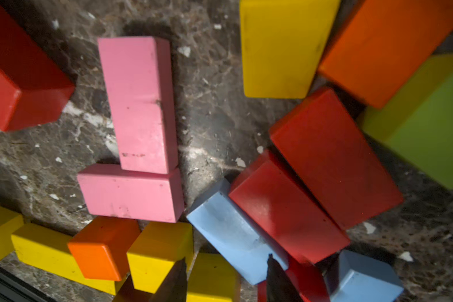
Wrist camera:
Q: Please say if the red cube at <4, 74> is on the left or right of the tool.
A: left
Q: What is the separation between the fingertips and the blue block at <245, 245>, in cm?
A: 2.1
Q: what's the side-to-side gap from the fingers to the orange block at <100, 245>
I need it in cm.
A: 7.5 to the left
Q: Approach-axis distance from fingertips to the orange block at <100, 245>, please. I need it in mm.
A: 19
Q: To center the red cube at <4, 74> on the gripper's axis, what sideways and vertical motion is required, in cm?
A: 9.8 to the left, 8.1 up
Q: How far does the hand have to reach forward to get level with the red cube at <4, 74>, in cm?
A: 2.9
